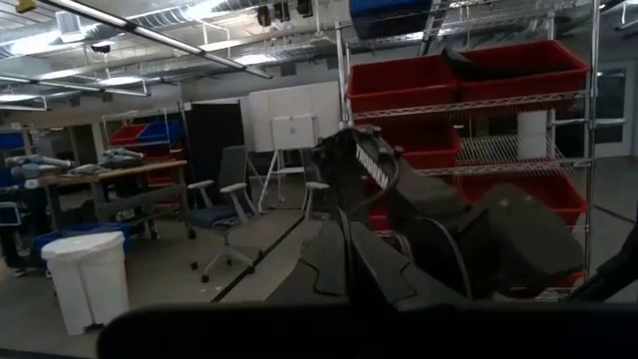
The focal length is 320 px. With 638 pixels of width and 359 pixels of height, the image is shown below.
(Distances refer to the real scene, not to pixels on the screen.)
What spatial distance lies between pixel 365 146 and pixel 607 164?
653.3 cm

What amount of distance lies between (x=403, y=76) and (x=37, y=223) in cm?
360.9

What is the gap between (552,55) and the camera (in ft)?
5.188

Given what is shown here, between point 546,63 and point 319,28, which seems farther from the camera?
point 319,28

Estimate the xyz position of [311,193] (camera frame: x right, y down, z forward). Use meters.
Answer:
(-0.092, 0.112, 3.135)

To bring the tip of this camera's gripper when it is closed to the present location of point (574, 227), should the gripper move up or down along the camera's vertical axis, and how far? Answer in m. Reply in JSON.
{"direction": "down", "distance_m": 0.210}

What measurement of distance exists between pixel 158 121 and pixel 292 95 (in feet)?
6.608

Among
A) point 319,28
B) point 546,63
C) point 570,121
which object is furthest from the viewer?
point 319,28

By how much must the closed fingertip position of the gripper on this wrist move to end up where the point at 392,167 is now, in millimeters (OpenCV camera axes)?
(79, -38, 296)

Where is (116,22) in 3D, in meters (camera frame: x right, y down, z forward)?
(-1.957, -1.527, 3.046)

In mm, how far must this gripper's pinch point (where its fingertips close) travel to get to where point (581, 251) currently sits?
208

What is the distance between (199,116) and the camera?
4.310 metres

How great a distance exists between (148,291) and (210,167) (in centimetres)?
173.6

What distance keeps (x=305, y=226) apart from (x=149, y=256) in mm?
1759

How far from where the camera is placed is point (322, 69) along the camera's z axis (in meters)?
5.339

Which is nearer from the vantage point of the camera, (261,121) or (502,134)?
(502,134)

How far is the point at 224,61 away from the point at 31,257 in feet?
11.151

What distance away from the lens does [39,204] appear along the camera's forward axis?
10.127ft

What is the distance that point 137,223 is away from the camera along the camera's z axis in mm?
3787

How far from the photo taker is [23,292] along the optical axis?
9.079 ft

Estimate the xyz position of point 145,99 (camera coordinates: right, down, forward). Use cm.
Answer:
(-304.7, -143.9, 554.4)

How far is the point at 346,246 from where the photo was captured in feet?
0.282

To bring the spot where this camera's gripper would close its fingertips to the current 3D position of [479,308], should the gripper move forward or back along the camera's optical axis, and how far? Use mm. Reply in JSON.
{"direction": "back", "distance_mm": 73}

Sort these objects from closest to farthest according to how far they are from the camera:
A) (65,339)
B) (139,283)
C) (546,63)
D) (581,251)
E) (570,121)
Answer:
(581,251) < (546,63) < (570,121) < (65,339) < (139,283)

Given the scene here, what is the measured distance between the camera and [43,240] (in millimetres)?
2538

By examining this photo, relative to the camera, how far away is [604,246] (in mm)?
2677

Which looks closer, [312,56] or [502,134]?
[502,134]
